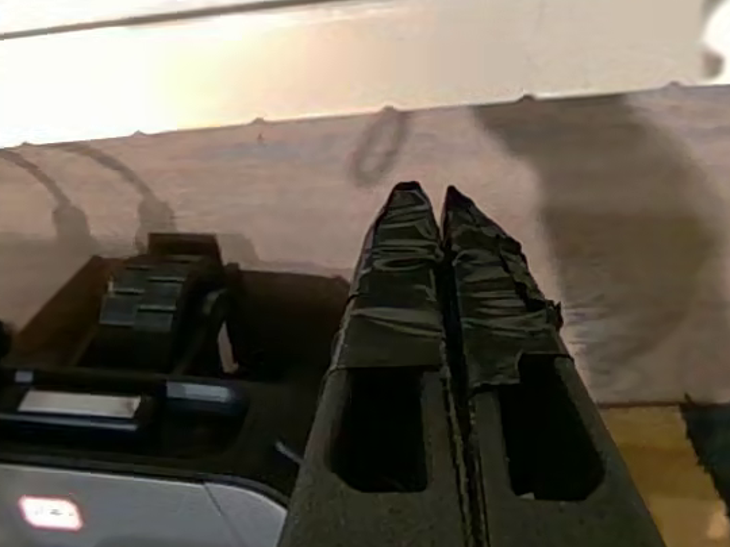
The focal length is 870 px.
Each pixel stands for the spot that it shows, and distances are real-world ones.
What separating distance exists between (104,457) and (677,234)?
0.393 meters

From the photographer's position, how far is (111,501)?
0.454 metres

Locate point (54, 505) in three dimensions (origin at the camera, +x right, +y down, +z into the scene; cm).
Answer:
(-16.5, 12.3, 46.1)

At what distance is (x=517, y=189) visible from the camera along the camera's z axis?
594 millimetres

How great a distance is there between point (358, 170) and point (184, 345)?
168 millimetres

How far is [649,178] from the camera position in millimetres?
575

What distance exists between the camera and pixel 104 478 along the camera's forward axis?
447mm

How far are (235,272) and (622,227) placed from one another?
0.279 m

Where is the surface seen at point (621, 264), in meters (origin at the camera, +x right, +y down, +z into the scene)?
(0.177, -0.007, 0.608)

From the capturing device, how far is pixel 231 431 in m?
0.480

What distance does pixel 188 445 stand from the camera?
0.468m

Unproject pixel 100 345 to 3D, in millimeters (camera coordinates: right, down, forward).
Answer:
(-166, 44, 546)

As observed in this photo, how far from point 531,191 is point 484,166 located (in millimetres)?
36

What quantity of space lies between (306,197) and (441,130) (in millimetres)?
109

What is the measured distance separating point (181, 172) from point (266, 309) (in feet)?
0.395

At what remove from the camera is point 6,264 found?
688 millimetres

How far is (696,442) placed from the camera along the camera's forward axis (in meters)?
0.669

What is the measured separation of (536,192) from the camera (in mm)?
593
